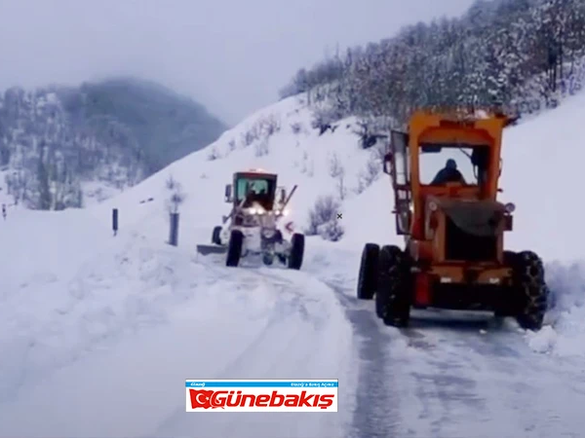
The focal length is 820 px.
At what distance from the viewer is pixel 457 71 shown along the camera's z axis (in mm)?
47293

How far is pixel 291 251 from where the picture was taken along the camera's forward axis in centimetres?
2050

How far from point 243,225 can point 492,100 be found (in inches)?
882

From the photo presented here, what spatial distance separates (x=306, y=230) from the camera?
1458 inches

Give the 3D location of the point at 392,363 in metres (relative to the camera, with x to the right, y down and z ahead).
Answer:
(0.99, 1.43, 8.16)

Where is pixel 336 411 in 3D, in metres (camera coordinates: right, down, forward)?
(0.33, 1.44, 6.13)

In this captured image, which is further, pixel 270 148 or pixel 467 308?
pixel 270 148

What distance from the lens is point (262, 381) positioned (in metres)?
6.49

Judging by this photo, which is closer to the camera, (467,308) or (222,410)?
(222,410)

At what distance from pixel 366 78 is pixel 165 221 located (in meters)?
19.3

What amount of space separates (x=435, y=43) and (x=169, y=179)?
23236 mm

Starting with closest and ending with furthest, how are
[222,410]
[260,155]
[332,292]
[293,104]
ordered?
1. [222,410]
2. [332,292]
3. [260,155]
4. [293,104]

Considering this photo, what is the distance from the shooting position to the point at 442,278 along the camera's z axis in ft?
34.4

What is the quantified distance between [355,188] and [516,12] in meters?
24.9

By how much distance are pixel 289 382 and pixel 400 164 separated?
6541 millimetres

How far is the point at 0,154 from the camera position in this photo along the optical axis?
44535mm

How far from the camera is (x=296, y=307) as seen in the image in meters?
12.0

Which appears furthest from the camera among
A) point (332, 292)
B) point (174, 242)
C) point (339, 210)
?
point (339, 210)

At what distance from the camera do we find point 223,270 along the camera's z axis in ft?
58.4

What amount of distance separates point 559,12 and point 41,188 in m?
35.9

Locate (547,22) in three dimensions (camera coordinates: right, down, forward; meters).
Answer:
(12.72, -9.81, 41.37)

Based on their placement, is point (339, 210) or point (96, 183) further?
point (96, 183)

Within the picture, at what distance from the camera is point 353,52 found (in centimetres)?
7411
